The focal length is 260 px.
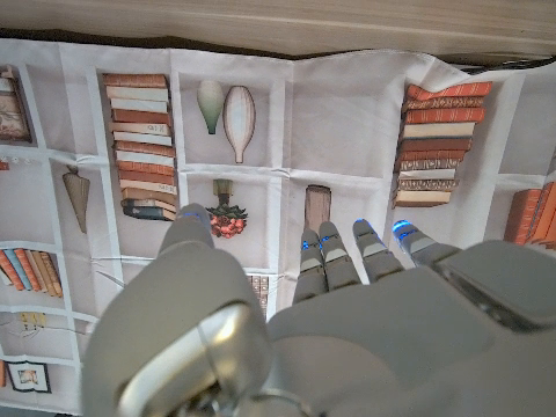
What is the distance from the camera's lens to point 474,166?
470mm

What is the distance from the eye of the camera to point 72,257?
1.930ft

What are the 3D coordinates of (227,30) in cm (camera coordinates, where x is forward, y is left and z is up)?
(39.3, 7.5, 24.1)

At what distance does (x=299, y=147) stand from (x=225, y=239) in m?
0.23

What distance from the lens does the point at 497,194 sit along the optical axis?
18.38 inches

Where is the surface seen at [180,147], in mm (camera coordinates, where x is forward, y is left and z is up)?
(487, 183, 104)

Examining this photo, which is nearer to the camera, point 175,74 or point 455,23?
point 455,23

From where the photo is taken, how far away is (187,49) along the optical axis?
1.435 feet

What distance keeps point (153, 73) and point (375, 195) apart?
0.45 m

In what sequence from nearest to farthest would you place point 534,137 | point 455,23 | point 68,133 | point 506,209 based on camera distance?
point 455,23 → point 534,137 → point 506,209 → point 68,133

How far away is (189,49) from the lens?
439 mm

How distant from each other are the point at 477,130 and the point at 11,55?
85.3 cm

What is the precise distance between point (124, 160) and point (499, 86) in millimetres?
680

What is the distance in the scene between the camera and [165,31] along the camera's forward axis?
16.58 inches

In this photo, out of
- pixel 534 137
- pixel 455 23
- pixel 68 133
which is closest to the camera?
pixel 455 23

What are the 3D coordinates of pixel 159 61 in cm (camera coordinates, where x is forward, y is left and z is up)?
(45.4, 20.4, 23.0)

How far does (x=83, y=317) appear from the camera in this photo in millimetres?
618

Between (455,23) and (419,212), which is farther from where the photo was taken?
(419,212)

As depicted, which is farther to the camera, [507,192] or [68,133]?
[68,133]

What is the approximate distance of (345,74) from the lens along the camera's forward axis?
0.44m

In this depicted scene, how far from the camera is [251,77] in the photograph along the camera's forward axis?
0.47 m

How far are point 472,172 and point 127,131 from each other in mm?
651

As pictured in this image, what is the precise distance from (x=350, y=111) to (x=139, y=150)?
402mm
